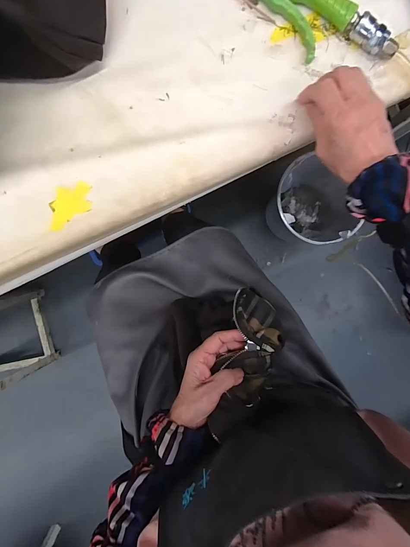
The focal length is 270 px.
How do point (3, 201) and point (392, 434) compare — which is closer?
point (392, 434)

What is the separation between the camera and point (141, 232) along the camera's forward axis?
2.468 feet

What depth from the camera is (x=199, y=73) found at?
0.287 m

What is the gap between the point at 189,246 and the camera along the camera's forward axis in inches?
17.48

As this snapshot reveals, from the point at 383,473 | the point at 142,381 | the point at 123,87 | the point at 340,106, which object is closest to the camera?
the point at 383,473

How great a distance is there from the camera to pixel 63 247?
296 mm

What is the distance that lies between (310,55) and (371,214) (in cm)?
17.8

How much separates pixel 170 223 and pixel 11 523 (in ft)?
4.488

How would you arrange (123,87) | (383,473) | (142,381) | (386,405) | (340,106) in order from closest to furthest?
(383,473) < (340,106) < (123,87) < (142,381) < (386,405)

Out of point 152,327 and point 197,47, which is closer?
point 197,47

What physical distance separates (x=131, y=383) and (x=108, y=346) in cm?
6.9

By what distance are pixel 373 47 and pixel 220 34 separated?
0.521ft

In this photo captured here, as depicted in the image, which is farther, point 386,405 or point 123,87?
point 386,405

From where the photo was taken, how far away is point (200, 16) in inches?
11.23

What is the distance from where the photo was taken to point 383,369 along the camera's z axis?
91.1 cm

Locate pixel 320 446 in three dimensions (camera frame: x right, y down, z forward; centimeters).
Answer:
(9.9, 14.9, 23.2)

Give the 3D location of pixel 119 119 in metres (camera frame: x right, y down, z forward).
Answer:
(-0.091, -0.163, 0.286)

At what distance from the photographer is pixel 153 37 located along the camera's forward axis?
0.935 feet

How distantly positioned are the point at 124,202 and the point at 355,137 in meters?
0.231

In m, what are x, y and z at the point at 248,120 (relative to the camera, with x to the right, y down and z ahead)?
(0.047, -0.165, 0.289)

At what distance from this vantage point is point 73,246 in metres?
0.300

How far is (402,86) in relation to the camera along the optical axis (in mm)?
289

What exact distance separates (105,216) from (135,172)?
56 mm
